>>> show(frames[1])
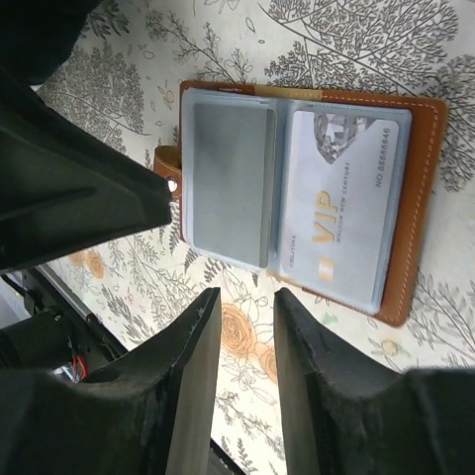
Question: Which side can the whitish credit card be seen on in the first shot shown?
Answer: right

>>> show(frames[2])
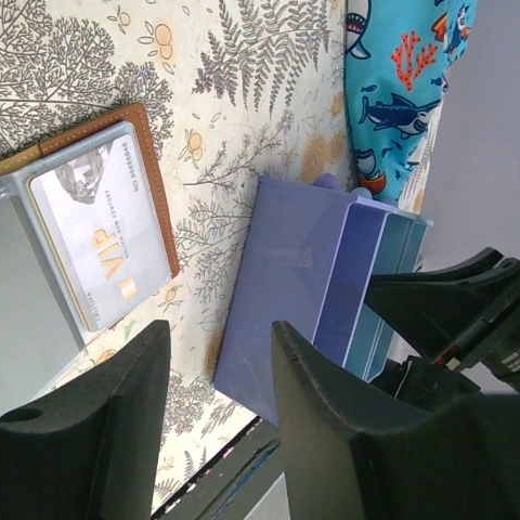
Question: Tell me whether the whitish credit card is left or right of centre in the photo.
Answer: left

